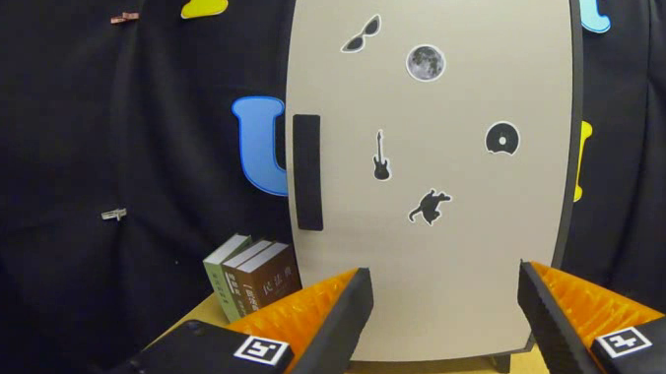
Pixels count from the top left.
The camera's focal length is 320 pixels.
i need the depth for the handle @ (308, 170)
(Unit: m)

Roughly 0.35 m

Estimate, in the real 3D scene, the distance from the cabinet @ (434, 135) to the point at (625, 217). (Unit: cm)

Roughly 102 cm

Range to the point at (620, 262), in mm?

Roughly 834 mm

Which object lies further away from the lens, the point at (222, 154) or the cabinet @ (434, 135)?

The point at (222, 154)

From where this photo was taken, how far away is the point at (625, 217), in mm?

Roughly 786 mm

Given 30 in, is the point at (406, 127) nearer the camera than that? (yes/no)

Yes

